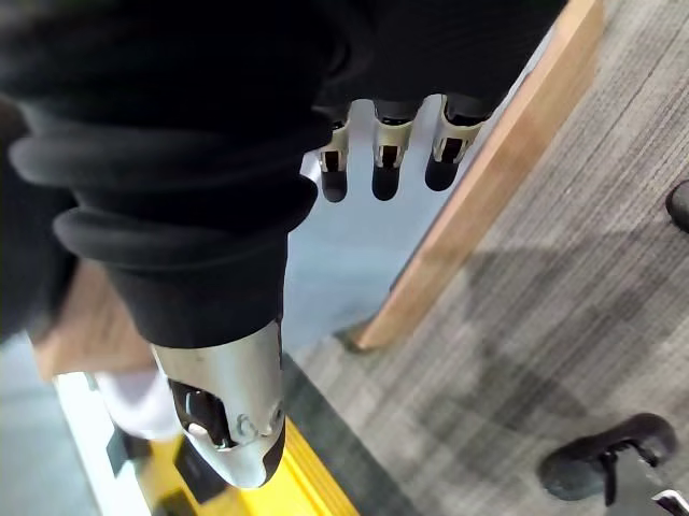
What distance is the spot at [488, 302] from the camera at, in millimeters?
569 millimeters
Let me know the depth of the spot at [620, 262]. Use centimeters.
48 centimeters
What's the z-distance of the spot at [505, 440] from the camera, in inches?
21 inches
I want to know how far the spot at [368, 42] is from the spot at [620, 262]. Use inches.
23 inches
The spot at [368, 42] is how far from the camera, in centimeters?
6 centimeters
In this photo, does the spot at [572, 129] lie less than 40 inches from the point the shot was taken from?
yep
